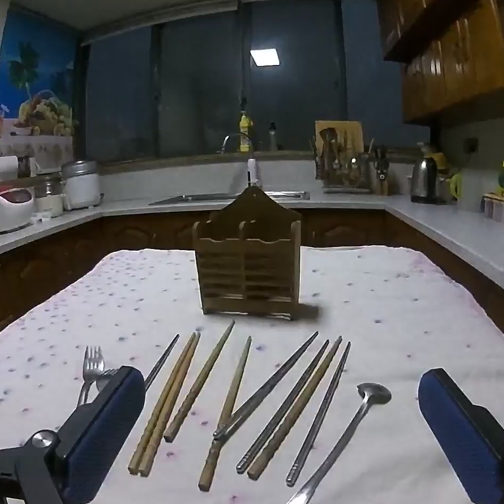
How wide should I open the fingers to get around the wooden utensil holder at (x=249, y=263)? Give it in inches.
6.1 inches
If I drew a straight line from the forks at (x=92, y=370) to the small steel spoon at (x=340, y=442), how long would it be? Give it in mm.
289 millimeters
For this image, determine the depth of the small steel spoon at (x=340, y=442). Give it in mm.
249 millimeters
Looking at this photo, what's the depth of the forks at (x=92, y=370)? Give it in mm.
337 millimeters
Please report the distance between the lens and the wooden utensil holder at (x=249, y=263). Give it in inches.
18.4 inches
